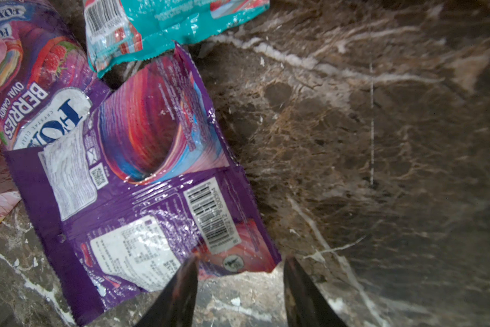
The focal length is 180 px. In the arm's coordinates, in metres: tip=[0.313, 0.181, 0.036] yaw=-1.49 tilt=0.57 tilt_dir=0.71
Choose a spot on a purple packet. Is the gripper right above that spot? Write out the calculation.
Purple packet: pixel (137, 194)
Going straight down, the gripper lands at: (240, 262)
Error right in the picture ≈ -0.053 m
Error up in the picture ≈ 0.034 m
Picture right, in the arm's axes = (cos(yaw), sin(yaw)) = (cos(-1.49), sin(-1.49)) = (0.081, -0.997)
Picture up, in the arm's axes = (-sin(yaw), cos(yaw)) = (0.997, 0.081)
Move = error right * picture right + error up * picture up = -0.053 * (0.081, -0.997) + 0.034 * (0.997, 0.081) = (0.030, 0.056) m
Target = tip + move = (0.313, 0.181) + (0.030, 0.056) = (0.343, 0.237) m
Distance to move = sqrt(0.030^2 + 0.056^2) = 0.064 m
Lined up (within 0.02 m)? 0.064 >= 0.02, so no
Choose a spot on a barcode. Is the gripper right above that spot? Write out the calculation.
Barcode: pixel (212, 216)
Going straight down, the gripper lands at: (240, 262)
Error right in the picture ≈ -0.013 m
Error up in the picture ≈ 0.024 m
Picture right, in the arm's axes = (cos(yaw), sin(yaw)) = (cos(-1.49), sin(-1.49)) = (0.081, -0.997)
Picture up, in the arm's axes = (-sin(yaw), cos(yaw)) = (0.997, 0.081)
Move = error right * picture right + error up * picture up = -0.013 * (0.081, -0.997) + 0.024 * (0.997, 0.081) = (0.023, 0.015) m
Target = tip + move = (0.313, 0.181) + (0.023, 0.015) = (0.336, 0.196) m
Distance to move = sqrt(0.023^2 + 0.015^2) = 0.027 m
Lined up (within 0.02 m)? 0.027 >= 0.02, so no
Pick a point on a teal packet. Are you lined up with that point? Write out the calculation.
Teal packet: pixel (134, 30)
Going straight down, the gripper lands at: (240, 262)
Error right in the picture ≈ -0.062 m
Error up in the picture ≈ 0.123 m
Picture right, in the arm's axes = (cos(yaw), sin(yaw)) = (cos(-1.49), sin(-1.49)) = (0.081, -0.997)
Picture up, in the arm's axes = (-sin(yaw), cos(yaw)) = (0.997, 0.081)
Move = error right * picture right + error up * picture up = -0.062 * (0.081, -0.997) + 0.123 * (0.997, 0.081) = (0.118, 0.072) m
Target = tip + move = (0.313, 0.181) + (0.118, 0.072) = (0.431, 0.253) m
Distance to move = sqrt(0.118^2 + 0.072^2) = 0.138 m
Lined up (within 0.02 m)? 0.138 >= 0.02, so no
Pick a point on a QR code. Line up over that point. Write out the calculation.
QR code: pixel (97, 174)
Going straight down, the gripper lands at: (240, 262)
Error right in the picture ≈ -0.080 m
Error up in the picture ≈ 0.045 m
Picture right, in the arm's axes = (cos(yaw), sin(yaw)) = (cos(-1.49), sin(-1.49)) = (0.081, -0.997)
Picture up, in the arm's axes = (-sin(yaw), cos(yaw)) = (0.997, 0.081)
Move = error right * picture right + error up * picture up = -0.080 * (0.081, -0.997) + 0.045 * (0.997, 0.081) = (0.038, 0.083) m
Target = tip + move = (0.313, 0.181) + (0.038, 0.083) = (0.351, 0.264) m
Distance to move = sqrt(0.038^2 + 0.083^2) = 0.091 m
Lined up already (within 0.02 m)? 0.091 >= 0.02, so no
